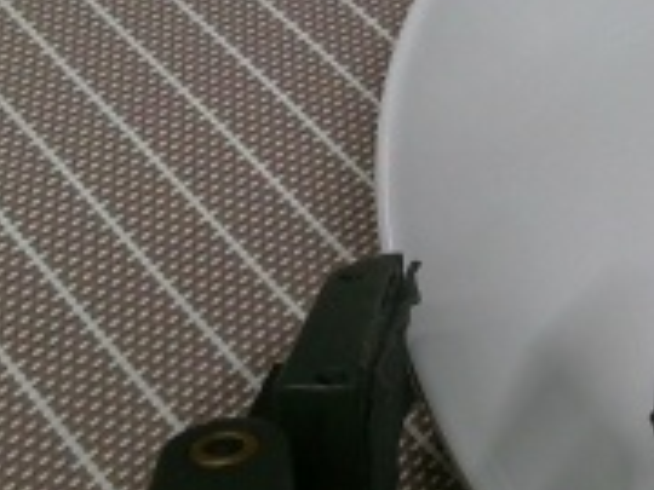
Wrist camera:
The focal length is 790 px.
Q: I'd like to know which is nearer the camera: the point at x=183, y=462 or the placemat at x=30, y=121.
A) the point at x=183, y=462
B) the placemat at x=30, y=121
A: A
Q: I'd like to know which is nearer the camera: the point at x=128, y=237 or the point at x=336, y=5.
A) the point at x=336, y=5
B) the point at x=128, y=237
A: B
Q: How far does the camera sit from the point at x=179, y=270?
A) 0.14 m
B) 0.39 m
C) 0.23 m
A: A
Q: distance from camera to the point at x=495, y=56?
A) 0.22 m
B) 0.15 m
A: B
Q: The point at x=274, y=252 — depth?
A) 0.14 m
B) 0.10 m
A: A
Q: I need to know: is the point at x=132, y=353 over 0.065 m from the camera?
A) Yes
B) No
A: A
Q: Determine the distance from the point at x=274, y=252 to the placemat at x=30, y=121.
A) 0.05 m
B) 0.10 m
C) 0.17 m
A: A
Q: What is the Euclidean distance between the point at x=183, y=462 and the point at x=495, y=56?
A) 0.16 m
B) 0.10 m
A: B
